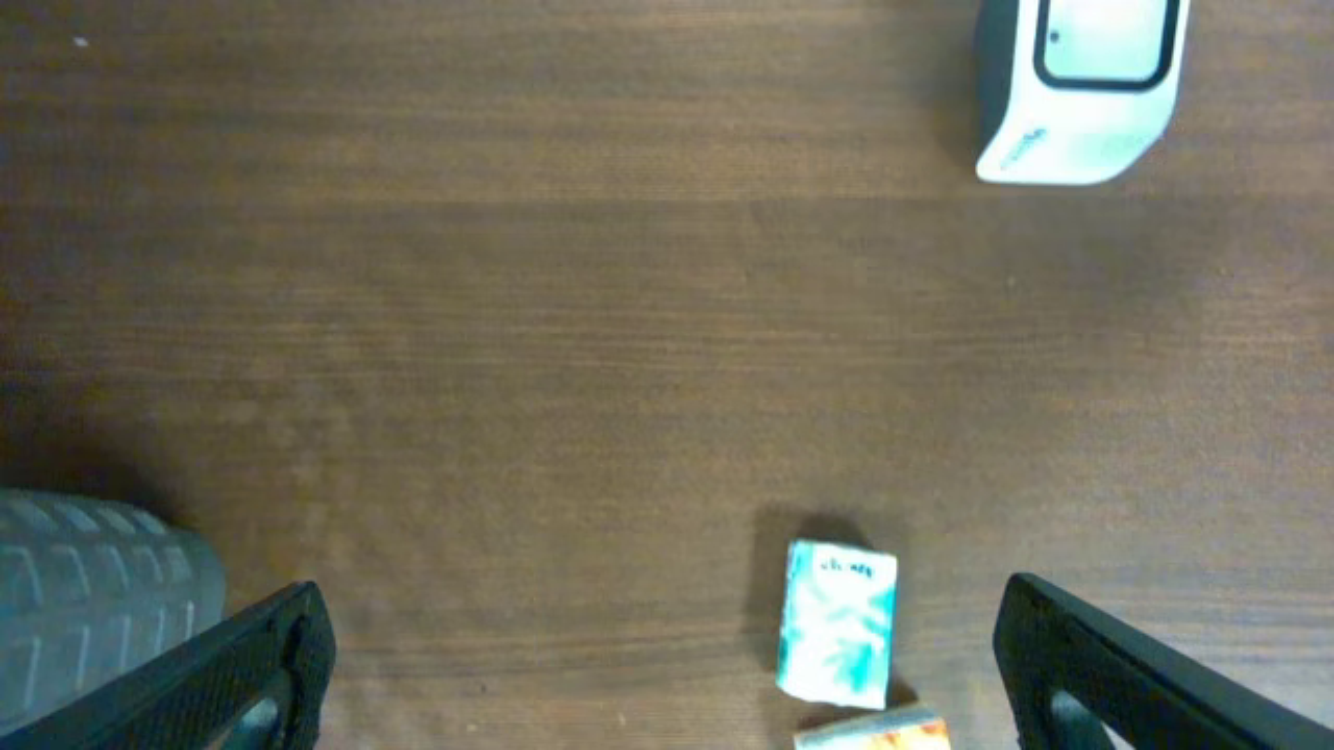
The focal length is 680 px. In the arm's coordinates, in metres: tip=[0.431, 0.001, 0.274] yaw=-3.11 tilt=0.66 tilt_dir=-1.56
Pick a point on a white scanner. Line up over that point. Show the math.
White scanner: pixel (1076, 55)
Going straight down, the gripper lands at: (659, 543)
Error right in the image ≈ 0.218 m
Error up in the image ≈ 0.254 m
Image right, in the arm's axes = (cos(yaw), sin(yaw)) = (cos(-3.11), sin(-3.11)) = (-1.000, -0.032)
Image up, in the arm's axes = (-sin(yaw), cos(yaw)) = (0.032, -1.000)
Move = error right × image right + error up × image up = 0.218 × (-1.000, -0.032) + 0.254 × (0.032, -1.000) = (-0.210, -0.261) m
Target = tip + move = (0.431, 0.001) + (-0.210, -0.261) = (0.221, -0.260) m
Length of the move = √((-0.210)² + (-0.261)²) = 0.335 m
Lined up already (within 0.02 m)? 0.335 ≥ 0.02, so no
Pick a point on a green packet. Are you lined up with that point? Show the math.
Green packet: pixel (836, 634)
Going straight down, the gripper lands at: (659, 543)
Error right in the image ≈ 0.090 m
Error up in the image ≈ -0.044 m
Image right, in the arm's axes = (cos(yaw), sin(yaw)) = (cos(-3.11), sin(-3.11)) = (-1.000, -0.032)
Image up, in the arm's axes = (-sin(yaw), cos(yaw)) = (0.032, -1.000)
Move = error right × image right + error up × image up = 0.090 × (-1.000, -0.032) + (-0.044) × (0.032, -1.000) = (-0.091, 0.041) m
Target = tip + move = (0.431, 0.001) + (-0.091, 0.041) = (0.340, 0.042) m
Length of the move = √((-0.091)² + 0.041²) = 0.100 m
Lined up (within 0.02 m)? 0.100 ≥ 0.02, so no
